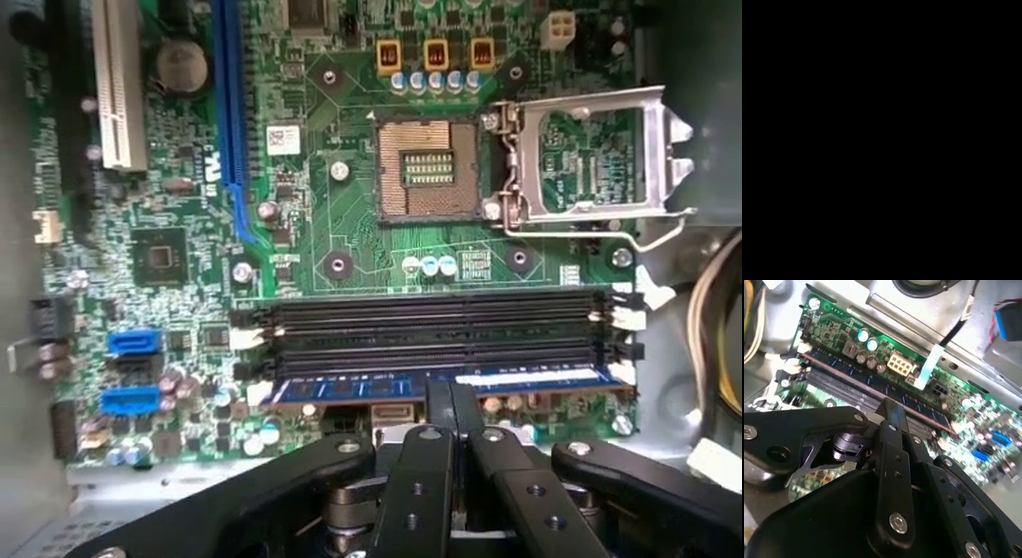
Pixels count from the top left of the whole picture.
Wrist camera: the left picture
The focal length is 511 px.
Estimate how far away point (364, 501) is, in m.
0.105
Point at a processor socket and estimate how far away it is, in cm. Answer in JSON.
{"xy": [419, 167], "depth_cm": 20.5}
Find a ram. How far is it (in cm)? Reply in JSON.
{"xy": [387, 386], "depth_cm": 19.6}
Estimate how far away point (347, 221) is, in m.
0.207
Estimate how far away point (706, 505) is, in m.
0.086
